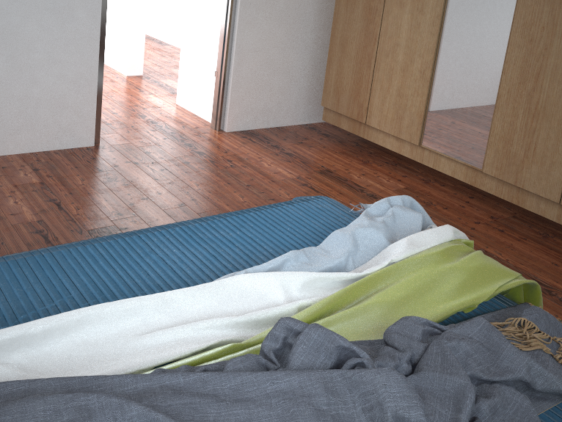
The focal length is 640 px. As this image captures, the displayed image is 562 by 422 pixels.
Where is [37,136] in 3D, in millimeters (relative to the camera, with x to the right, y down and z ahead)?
(-1370, -413, 3532)

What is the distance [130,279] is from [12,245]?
3.09ft

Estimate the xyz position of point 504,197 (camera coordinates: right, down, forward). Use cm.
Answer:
(117, -8, 346)

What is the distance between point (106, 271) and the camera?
1.95 m

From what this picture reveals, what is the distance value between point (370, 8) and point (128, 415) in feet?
10.6

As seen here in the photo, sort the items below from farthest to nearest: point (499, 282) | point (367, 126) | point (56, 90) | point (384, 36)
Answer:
point (367, 126) > point (384, 36) > point (56, 90) > point (499, 282)

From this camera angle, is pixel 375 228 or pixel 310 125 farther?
pixel 310 125

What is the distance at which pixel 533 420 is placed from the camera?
149cm

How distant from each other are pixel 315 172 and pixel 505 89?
1.16m

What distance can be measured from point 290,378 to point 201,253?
838mm

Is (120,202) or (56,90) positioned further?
(56,90)

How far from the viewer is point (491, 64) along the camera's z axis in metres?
3.33

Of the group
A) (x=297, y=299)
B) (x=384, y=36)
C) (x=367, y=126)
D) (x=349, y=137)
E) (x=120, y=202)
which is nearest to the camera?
(x=297, y=299)

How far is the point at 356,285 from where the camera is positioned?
74.7 inches

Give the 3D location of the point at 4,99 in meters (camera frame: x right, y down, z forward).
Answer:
(-1.48, -0.59, 3.34)

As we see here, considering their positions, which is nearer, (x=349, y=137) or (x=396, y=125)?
(x=396, y=125)

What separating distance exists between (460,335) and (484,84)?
209cm

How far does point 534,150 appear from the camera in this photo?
323 cm

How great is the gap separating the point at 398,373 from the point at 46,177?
2463 millimetres

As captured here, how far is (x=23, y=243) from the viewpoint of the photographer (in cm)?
264

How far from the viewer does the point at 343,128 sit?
4319 mm

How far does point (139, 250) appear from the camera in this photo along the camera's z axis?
2.09m

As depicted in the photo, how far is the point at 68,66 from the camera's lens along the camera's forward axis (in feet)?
11.4
